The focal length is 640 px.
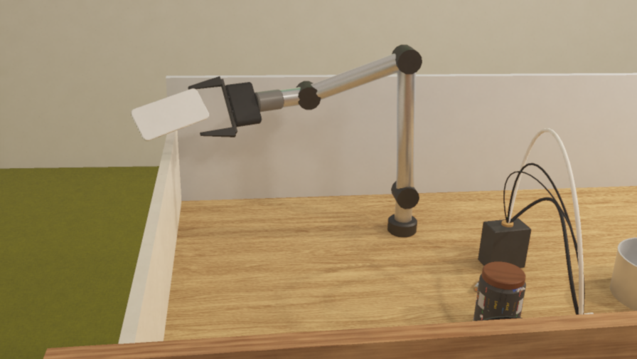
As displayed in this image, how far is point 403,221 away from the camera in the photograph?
1.546m

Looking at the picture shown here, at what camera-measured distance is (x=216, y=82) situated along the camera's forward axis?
142.2 cm

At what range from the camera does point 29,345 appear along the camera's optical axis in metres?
2.427

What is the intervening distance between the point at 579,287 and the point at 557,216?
561 mm

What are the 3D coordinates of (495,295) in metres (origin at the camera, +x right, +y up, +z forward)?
(0.318, -0.207, 1.141)

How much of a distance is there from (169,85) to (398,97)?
0.573m

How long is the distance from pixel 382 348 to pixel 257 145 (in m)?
1.198

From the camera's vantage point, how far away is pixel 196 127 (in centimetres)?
163.4

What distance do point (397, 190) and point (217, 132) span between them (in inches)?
17.62

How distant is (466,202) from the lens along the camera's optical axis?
5.742 ft

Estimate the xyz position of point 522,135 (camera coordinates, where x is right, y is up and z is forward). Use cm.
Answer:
(57.1, 12.2, 177.7)

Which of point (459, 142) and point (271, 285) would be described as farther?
point (459, 142)

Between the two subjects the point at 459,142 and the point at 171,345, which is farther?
the point at 459,142

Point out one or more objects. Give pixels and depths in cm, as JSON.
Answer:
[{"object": "phone", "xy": [169, 115], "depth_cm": 136.3}, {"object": "jar", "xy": [500, 291], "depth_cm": 113.7}]

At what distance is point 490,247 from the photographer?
1.395m

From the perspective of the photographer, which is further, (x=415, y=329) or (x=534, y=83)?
(x=534, y=83)

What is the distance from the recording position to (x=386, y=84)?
166.2 cm

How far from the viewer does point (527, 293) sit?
4.379ft
